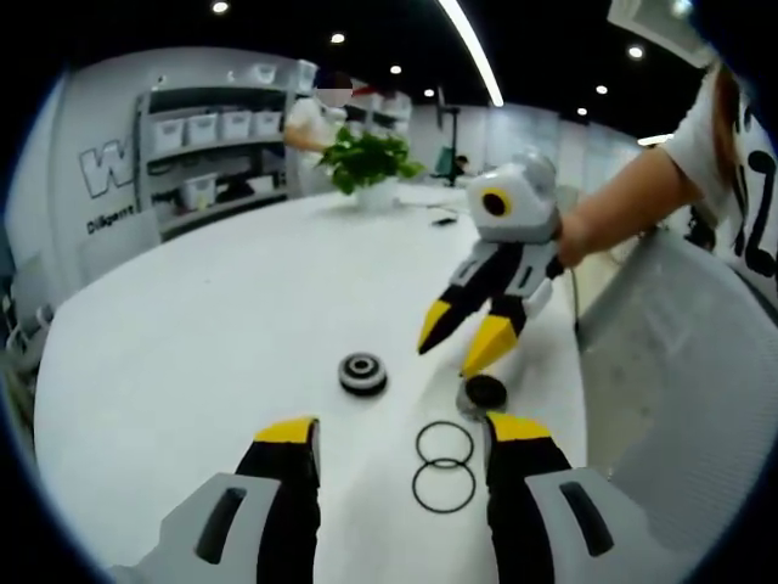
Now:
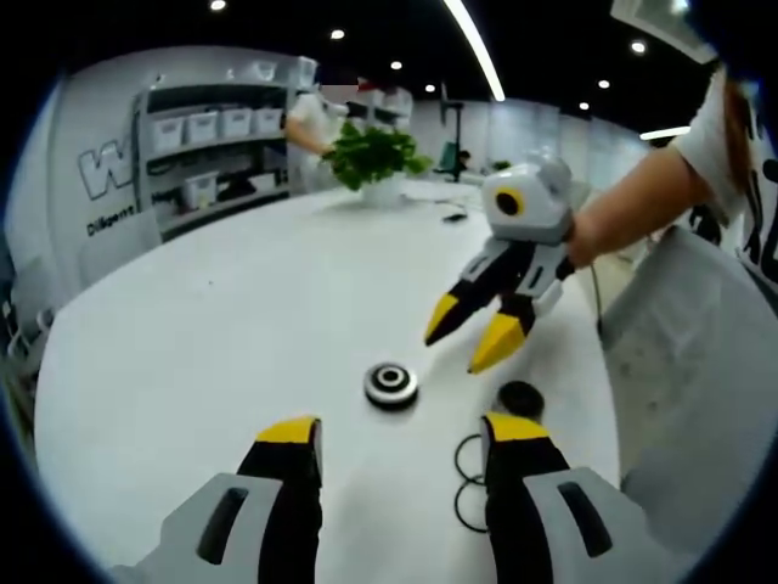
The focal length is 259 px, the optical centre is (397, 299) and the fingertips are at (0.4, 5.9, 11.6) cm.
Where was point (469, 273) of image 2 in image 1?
[459, 277]
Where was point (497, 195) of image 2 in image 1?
[484, 196]
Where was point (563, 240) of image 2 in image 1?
[551, 239]
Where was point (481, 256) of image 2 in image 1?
[471, 259]
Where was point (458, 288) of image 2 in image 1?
[449, 294]
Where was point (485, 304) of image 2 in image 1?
[477, 308]
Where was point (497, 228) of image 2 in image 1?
[485, 230]
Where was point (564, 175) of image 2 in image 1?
[550, 174]
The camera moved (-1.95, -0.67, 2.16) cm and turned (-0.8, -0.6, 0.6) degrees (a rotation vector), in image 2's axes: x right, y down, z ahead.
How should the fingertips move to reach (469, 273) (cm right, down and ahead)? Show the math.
In image 1: (459, 277)
Lens distortion: too large to triangulate
Depth ~ 23.7 cm
Right of the camera ~ 6.9 cm
Down from the camera ~ -2.4 cm
Offset = (right, down, depth) - fingertips = (6.9, -2.4, 23.7) - (0.4, 5.9, 11.6) = (6.5, -8.3, 12.1) cm
Between the fingers? no
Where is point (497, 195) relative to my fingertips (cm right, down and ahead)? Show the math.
In image 1: (484, 196)
Lens distortion: too large to triangulate
Depth ~ 19.6 cm
Right of the camera ~ 8.5 cm
Down from the camera ~ -8.8 cm
Offset = (right, down, depth) - fingertips = (8.5, -8.8, 19.6) - (0.4, 5.9, 11.6) = (8.1, -14.7, 8.0) cm
Between the fingers? no
